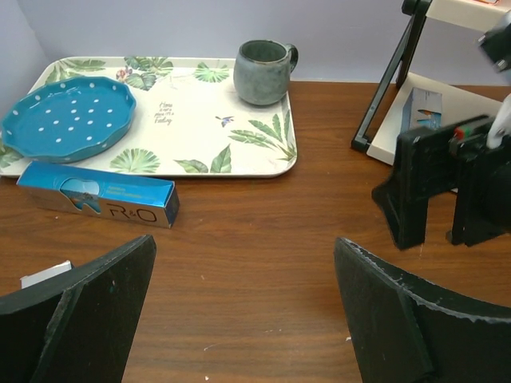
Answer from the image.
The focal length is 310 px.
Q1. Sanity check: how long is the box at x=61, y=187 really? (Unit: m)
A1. 0.194 m.

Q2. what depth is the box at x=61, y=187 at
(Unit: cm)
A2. 37.1 cm.

